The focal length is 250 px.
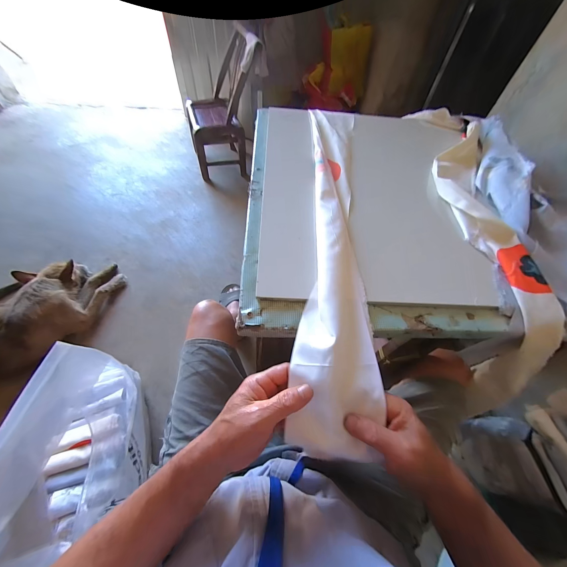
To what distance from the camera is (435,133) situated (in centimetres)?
69.2

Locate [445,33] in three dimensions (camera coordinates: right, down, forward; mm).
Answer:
(894, -1381, 1377)

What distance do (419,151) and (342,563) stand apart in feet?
2.857

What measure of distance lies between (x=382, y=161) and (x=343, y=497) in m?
0.853

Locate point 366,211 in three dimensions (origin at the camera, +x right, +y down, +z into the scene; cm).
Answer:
(28.8, -25.1, 86.4)

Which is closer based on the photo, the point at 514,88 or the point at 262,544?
the point at 262,544

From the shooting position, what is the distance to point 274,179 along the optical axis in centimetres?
49.8

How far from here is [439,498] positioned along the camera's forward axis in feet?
0.870

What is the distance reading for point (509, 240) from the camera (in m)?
0.430

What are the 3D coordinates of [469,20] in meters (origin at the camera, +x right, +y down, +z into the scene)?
(1.011, -1.430, 1.356)

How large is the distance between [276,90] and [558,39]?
4.794 feet

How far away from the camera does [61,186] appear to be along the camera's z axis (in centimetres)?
135.8

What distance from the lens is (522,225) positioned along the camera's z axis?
0.429 metres

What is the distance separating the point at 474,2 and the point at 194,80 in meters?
1.673

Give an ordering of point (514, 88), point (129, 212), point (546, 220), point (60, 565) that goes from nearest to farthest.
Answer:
point (60, 565) < point (546, 220) < point (514, 88) < point (129, 212)

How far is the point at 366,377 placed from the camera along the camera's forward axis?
294mm

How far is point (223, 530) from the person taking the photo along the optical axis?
26.5cm

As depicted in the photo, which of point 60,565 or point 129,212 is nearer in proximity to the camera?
point 60,565

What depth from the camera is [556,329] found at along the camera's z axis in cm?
36.0

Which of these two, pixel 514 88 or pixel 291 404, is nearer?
pixel 291 404

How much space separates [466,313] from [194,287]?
99.5 cm

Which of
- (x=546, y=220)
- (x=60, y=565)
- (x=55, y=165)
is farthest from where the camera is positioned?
(x=55, y=165)

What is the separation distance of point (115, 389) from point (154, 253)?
70.0 cm
